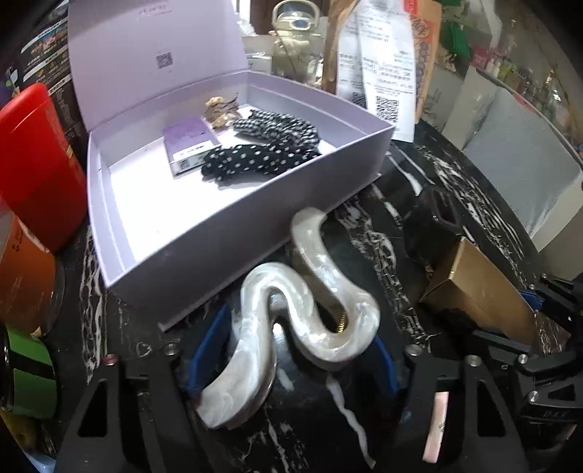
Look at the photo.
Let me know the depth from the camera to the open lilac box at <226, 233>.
10.0 cm.
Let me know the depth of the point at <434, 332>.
12.1 cm.
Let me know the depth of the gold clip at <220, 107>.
21.7 cm.
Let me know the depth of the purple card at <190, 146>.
18.2 cm.
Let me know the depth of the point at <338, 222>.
16.5 cm.
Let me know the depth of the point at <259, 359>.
7.9 cm.
